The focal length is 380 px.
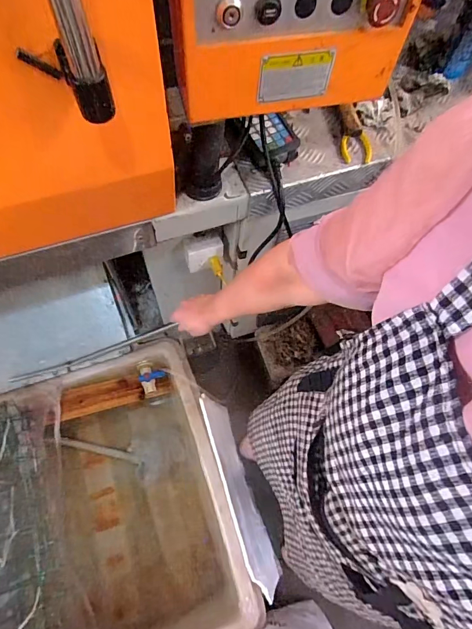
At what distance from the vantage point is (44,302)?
112.1 cm

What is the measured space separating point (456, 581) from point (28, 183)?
0.558 meters

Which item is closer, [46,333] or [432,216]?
[432,216]

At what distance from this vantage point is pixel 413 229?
25.4cm

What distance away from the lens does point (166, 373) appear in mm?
1171

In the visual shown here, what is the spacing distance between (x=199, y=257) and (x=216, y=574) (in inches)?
35.47

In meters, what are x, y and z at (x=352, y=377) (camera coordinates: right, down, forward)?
(0.095, 0.051, 0.313)

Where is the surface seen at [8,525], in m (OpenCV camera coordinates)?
(-0.602, 0.561, 1.018)

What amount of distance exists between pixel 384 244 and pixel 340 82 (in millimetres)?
360

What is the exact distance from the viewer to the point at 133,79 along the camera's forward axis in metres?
0.412

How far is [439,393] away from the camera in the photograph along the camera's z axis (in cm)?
23.1

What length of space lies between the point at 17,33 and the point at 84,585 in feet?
4.010

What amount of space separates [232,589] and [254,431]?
61.4cm

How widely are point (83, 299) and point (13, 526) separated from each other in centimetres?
62.7

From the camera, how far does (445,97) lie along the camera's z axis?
31.10 inches

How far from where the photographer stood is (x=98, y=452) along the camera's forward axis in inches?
48.55

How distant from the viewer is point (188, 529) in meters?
1.167

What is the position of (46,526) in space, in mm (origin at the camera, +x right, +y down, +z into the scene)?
(-504, 562, 1018)

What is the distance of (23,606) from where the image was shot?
0.941 m

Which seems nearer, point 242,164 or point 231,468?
point 242,164

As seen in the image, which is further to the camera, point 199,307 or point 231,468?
point 231,468

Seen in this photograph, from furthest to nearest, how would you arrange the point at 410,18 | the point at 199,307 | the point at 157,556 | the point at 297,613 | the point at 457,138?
the point at 157,556 > the point at 297,613 > the point at 199,307 > the point at 410,18 > the point at 457,138

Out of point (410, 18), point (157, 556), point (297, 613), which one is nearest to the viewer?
point (410, 18)
